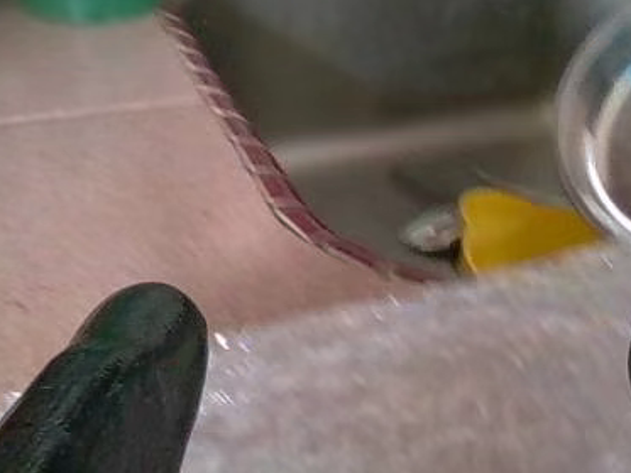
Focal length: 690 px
- How far off is the point at [352, 183] from whoever took this picture, in cm?
- ~48.6cm
- What is the depth value of the point at [351, 83], in cm?
- ~48.5cm
- Which one is more distant from the lens: the point at [403, 163] or the point at [510, 353]?
- The point at [403, 163]
- Depth estimate for the point at [261, 419], please. Use cm.
- ~12.9cm
- Please give distance of the point at [403, 163] from the point at [203, 284]. Use cm.
- ~34.6cm
- Depth reading at the point at [203, 284], in cm?
- ~18.3cm
- Say the depth of the point at [398, 277]. Use cm.
- ~18.7cm
- How far is the point at [398, 277] to the point at [352, 183], in cm?
- ~30.3cm
